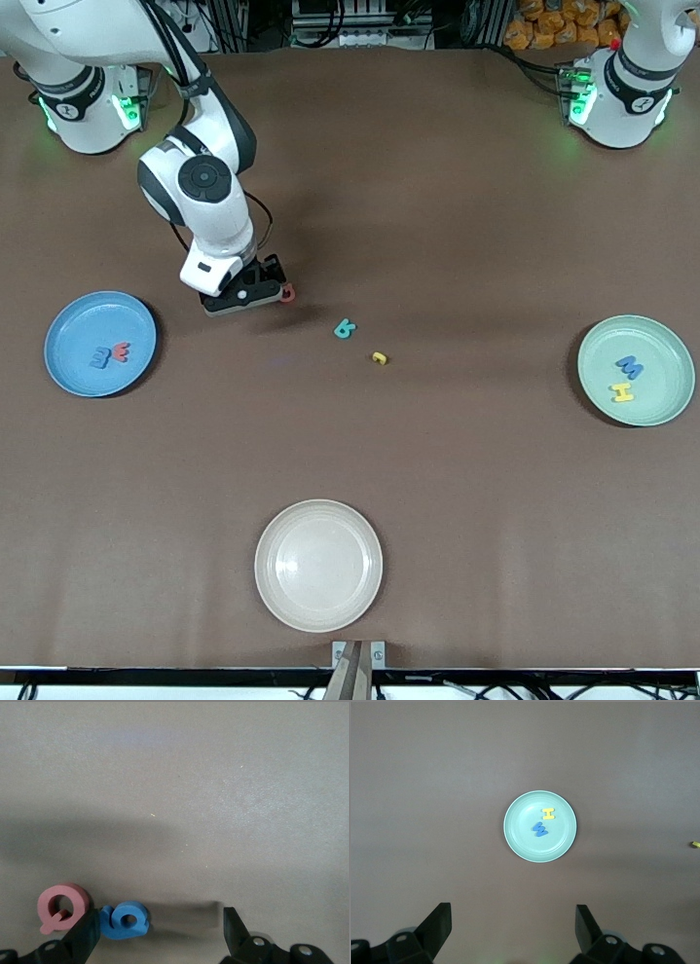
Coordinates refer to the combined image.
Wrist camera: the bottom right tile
How far is the mint plate at <514, 832> from where the fingertips are? (Unit: m) Just the number. 0.446
